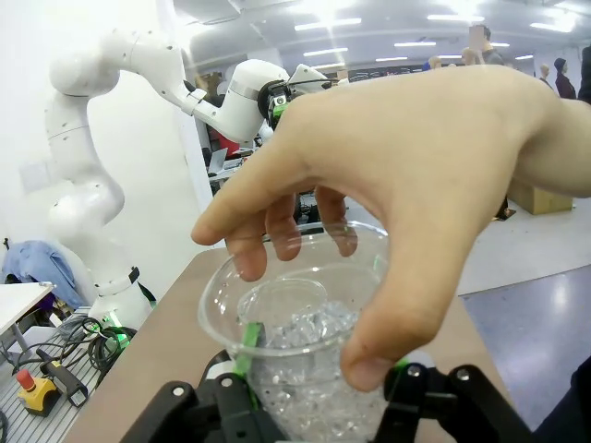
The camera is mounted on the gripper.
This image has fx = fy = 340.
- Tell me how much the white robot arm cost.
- Can't tell from the photo.
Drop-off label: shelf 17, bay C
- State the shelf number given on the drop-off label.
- The label gives shelf 17.
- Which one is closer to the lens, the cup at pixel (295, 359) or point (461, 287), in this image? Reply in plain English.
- Pretty sure it's the cup at pixel (295, 359).
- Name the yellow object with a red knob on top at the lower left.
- An emergency stop button.
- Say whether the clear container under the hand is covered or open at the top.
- Open at the top.
